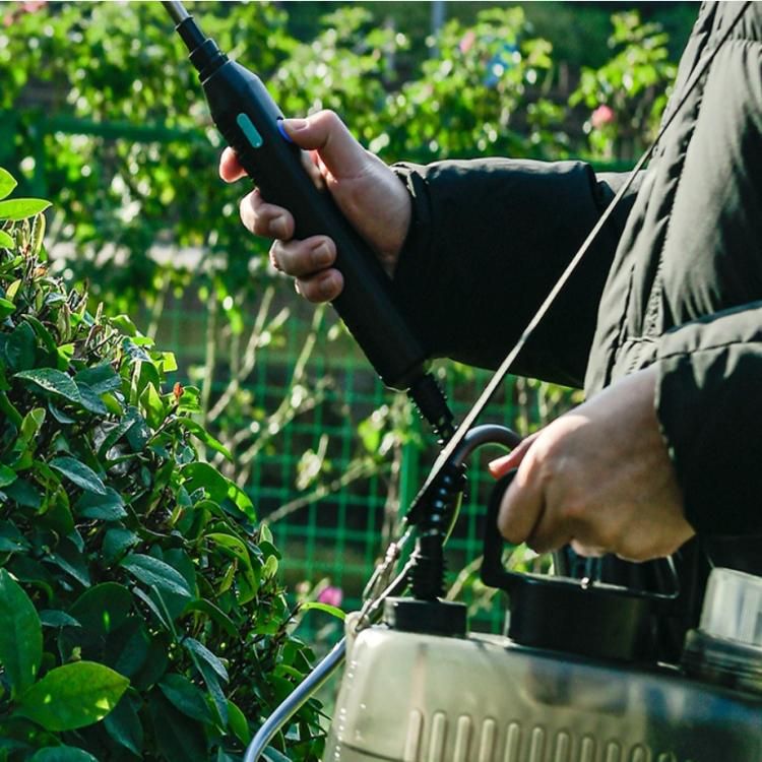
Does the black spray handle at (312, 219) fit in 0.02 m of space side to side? no
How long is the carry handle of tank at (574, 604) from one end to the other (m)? approximately 0.11 m
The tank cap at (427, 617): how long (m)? approximately 0.05 m
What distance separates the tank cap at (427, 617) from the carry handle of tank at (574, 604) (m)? approximately 0.08 m
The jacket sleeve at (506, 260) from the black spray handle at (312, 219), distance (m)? approximately 0.17 m
